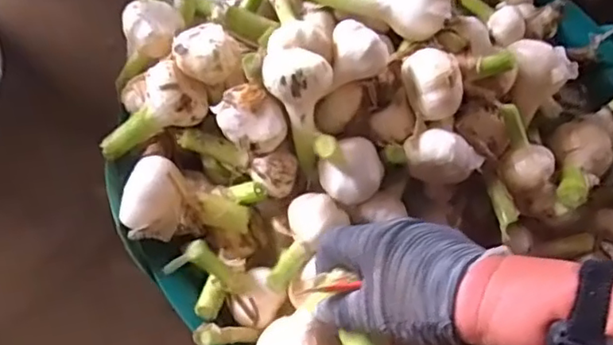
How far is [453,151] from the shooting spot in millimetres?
461

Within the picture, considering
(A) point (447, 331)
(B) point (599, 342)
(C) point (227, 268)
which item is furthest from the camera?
(C) point (227, 268)

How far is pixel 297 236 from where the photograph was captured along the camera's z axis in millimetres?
465

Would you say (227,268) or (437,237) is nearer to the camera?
(437,237)

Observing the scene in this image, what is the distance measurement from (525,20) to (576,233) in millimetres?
202

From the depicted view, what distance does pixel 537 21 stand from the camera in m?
0.566

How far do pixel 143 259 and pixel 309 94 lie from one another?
0.182m

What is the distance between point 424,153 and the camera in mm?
469

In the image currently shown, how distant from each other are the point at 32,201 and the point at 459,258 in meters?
0.504

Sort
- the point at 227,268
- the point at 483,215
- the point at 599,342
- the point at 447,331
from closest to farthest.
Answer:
1. the point at 599,342
2. the point at 447,331
3. the point at 227,268
4. the point at 483,215

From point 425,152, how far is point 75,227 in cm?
40.3

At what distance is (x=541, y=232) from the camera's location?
0.544 meters

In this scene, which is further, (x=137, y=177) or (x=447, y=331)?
(x=137, y=177)

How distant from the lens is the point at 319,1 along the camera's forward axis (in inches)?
19.87

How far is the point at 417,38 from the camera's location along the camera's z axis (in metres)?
0.497

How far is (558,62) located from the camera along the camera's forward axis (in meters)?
0.505

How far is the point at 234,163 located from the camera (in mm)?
491

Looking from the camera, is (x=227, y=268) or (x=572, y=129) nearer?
(x=227, y=268)

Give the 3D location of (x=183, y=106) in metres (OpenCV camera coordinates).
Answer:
(-0.092, -0.048, 0.466)

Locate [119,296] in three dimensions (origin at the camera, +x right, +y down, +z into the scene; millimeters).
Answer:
(-199, 135, 648)

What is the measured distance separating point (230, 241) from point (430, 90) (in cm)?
19.8

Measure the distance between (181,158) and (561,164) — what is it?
1.077 ft

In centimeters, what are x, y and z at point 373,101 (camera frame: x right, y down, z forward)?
(5.4, -5.6, 48.8)
